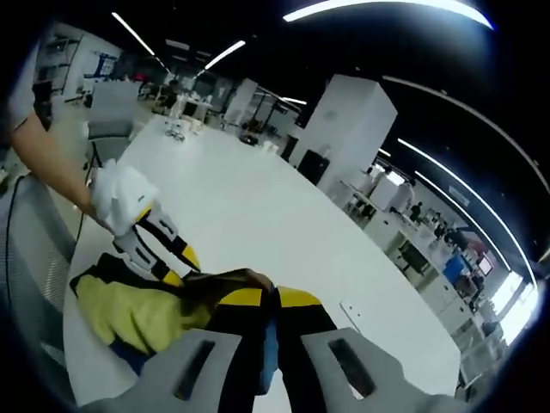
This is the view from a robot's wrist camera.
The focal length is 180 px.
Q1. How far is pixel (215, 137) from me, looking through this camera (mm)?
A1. Approximately 1239mm

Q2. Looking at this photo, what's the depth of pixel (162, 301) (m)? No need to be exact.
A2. Approximately 0.18m

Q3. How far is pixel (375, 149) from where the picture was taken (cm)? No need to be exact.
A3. Approximately 288cm

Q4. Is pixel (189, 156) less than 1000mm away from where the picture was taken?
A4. Yes

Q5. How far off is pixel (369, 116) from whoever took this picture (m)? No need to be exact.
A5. Approximately 2.38m

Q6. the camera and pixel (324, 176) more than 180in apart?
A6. No

